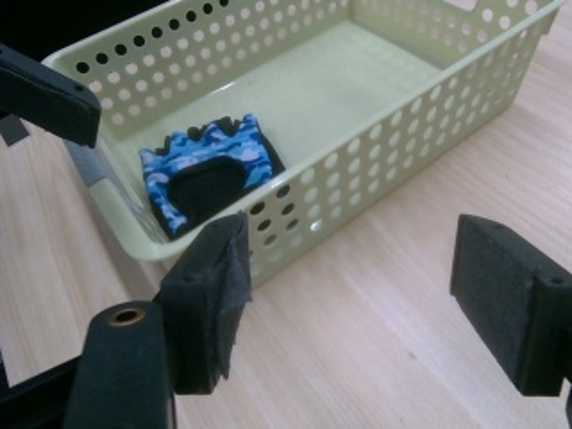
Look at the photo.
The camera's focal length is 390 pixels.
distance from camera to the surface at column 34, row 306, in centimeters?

about 26.5 centimeters

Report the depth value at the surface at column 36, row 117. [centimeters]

about 15.9 centimeters

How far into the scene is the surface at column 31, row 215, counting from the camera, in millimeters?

about 314 millimeters

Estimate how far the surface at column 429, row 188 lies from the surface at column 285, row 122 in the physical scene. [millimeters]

about 131 millimeters

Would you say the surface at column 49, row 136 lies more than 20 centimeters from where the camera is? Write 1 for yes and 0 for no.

1

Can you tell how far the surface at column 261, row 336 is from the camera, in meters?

about 0.223 meters

